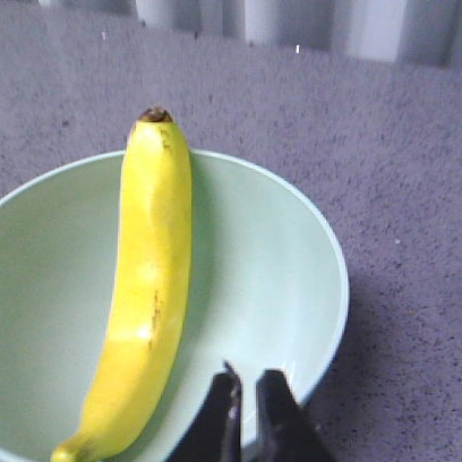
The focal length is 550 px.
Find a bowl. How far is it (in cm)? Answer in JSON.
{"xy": [13, 325], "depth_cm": 30.2}
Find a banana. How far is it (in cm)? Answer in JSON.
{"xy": [145, 322], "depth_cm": 29.3}
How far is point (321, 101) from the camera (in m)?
0.53
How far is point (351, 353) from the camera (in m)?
0.34
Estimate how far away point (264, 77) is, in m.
0.56
